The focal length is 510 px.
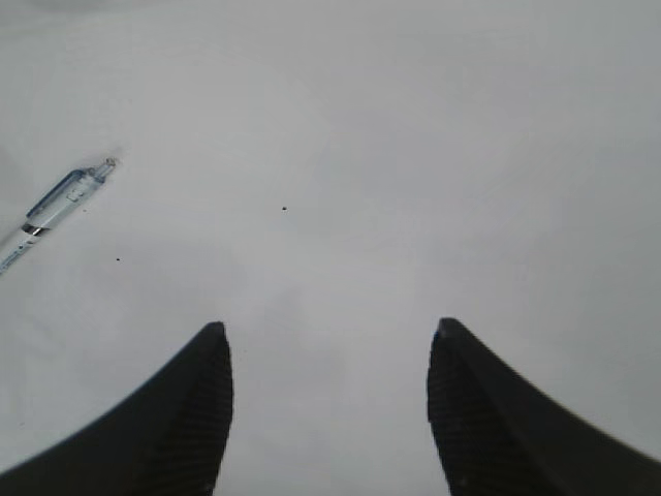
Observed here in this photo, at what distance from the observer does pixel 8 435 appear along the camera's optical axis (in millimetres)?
326

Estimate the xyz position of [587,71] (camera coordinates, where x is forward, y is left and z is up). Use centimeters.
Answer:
(27.5, -13.7, 8.4)

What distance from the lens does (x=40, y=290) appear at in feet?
0.999

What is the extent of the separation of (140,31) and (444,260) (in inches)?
8.28

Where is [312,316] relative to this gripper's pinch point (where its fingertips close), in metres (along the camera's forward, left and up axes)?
(0.187, 0.011, -0.028)

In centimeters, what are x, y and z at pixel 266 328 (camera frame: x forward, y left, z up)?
(31.0, 4.0, -6.1)

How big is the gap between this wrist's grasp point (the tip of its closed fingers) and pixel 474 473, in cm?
4.4

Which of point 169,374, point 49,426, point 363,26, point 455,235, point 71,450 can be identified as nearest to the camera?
point 71,450

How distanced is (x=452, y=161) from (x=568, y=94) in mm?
70

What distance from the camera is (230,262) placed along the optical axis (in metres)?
0.301

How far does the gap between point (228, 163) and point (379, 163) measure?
3.36 inches

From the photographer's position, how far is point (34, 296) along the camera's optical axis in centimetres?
30.5

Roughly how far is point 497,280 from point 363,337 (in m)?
0.088

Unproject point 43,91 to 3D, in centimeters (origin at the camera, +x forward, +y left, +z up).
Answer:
(27.8, 15.7, 7.5)

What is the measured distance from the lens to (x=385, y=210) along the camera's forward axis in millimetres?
293

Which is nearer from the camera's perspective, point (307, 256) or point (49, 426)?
point (307, 256)

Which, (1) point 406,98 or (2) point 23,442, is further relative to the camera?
(2) point 23,442

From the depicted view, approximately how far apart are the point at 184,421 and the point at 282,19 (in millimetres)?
233

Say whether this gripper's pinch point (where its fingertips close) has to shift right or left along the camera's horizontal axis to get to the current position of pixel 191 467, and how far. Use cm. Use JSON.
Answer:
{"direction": "left", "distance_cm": 2.3}

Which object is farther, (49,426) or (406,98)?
(49,426)

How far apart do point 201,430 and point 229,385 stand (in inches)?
0.82

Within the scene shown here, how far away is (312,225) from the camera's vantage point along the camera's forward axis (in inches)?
11.62

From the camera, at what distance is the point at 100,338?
1.022ft

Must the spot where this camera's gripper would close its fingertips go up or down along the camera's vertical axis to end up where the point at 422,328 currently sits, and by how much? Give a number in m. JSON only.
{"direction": "down", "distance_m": 0.035}

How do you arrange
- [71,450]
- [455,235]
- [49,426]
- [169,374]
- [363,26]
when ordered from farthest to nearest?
[49,426] > [455,235] > [363,26] > [169,374] > [71,450]

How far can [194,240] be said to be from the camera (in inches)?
11.70

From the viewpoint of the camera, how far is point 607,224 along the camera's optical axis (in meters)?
0.295
